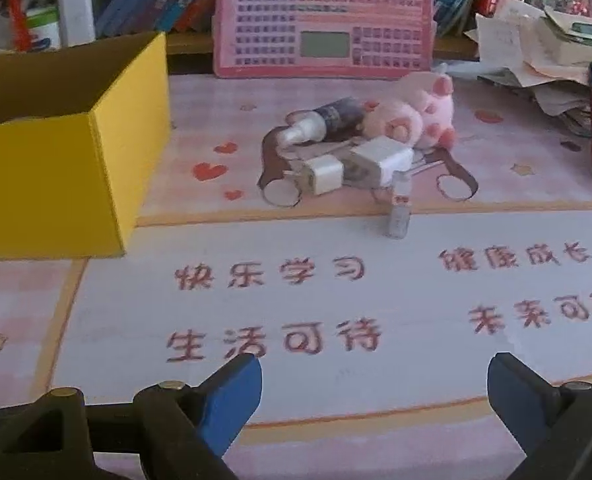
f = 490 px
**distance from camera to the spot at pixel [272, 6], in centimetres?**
I'd estimate 64.8 centimetres.

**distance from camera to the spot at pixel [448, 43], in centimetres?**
I'd estimate 72.5 centimetres.

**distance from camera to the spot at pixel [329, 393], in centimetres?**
I'd estimate 27.1 centimetres.

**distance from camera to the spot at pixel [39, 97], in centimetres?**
I'd estimate 48.2 centimetres.

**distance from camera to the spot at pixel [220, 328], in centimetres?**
I'd estimate 31.1 centimetres.

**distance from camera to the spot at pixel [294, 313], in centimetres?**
I'd estimate 32.1 centimetres.

